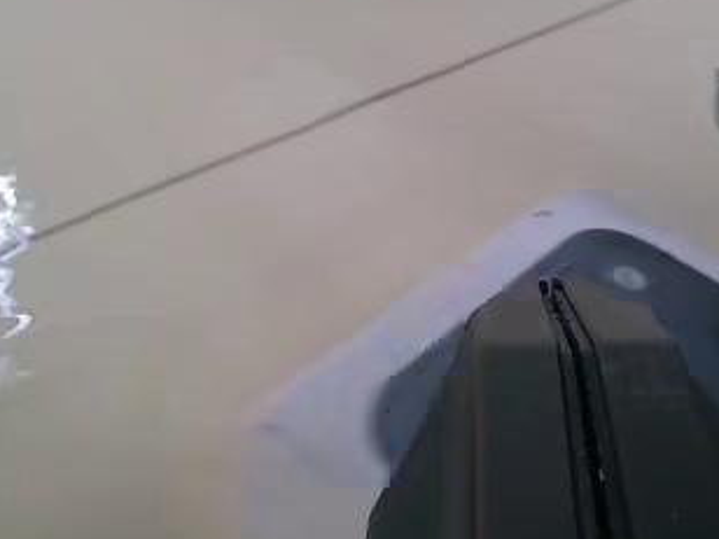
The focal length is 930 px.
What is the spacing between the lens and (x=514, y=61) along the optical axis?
291mm

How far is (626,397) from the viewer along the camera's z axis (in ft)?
0.230

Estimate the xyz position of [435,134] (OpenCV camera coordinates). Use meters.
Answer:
(0.021, -0.037, 0.248)

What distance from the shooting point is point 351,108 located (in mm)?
254

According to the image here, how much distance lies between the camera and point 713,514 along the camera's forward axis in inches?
2.45

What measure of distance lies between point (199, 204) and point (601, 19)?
0.190 meters

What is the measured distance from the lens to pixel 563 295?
83mm

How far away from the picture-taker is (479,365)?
2.84 inches

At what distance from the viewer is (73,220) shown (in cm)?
19.9

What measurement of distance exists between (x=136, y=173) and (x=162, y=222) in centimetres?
1.8

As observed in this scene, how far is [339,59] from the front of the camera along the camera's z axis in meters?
0.272

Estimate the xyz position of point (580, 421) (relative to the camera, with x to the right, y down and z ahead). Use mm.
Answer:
(16, 11, 68)

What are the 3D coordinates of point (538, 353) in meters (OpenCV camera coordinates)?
(0.014, 0.007, 0.073)

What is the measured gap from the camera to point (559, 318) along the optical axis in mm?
79
